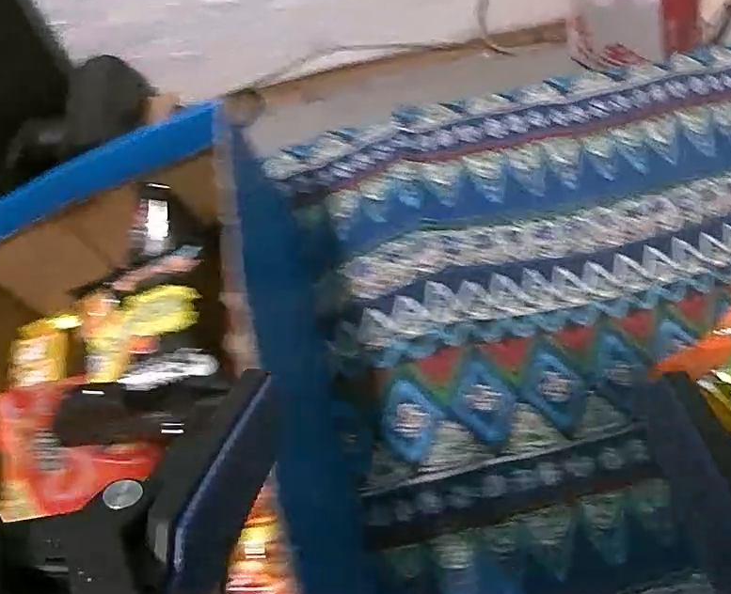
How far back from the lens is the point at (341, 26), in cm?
85.7
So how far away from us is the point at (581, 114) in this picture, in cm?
32.7
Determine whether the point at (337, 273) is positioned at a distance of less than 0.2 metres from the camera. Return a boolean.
false
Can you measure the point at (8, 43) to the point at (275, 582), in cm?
86.5
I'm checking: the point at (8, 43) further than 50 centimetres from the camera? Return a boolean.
true
